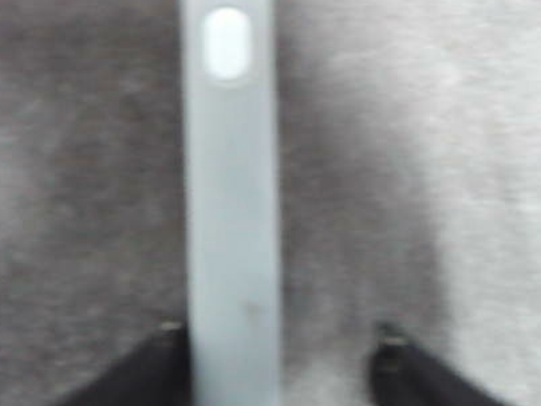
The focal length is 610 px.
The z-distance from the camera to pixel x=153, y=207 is 14 centimeters.
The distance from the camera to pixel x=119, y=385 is 10 centimeters.
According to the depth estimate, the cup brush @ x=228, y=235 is 13 centimeters from the camera.
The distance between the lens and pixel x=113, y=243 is 14 centimeters.
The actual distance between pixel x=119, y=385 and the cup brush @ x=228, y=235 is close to 4 centimeters.
